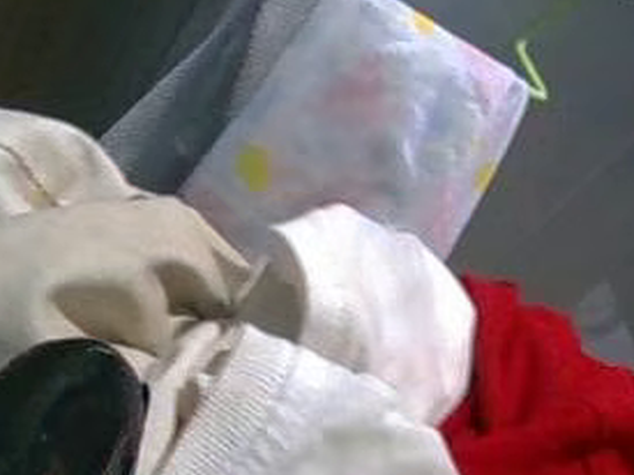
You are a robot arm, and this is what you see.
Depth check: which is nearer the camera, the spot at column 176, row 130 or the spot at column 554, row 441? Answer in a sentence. The spot at column 554, row 441 is closer.
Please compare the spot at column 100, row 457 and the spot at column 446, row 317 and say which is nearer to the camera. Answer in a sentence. It looks like the spot at column 100, row 457 is nearer.
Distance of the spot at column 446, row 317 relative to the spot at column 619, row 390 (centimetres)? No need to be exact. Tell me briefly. ~6 centimetres
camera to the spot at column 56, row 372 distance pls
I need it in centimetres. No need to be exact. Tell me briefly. 9 centimetres from the camera.
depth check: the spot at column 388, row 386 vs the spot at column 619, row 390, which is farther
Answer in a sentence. The more distant is the spot at column 619, row 390.
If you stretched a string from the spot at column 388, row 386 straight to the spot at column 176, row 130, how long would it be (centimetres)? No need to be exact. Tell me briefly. 35 centimetres or so.
